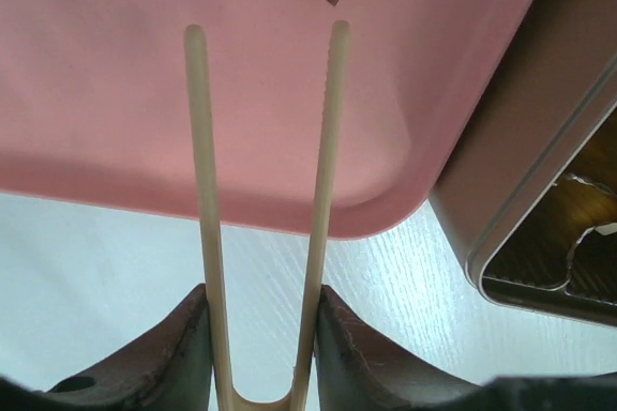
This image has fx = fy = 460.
(1) Distance from the jaw tips to the pink tray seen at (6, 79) along the approach axis? Measure in centimeters.
Solution: Roughly 6.9 cm
(2) Which way should I jog the tool to line it up with the pink tray, left or right?
Solution: Left
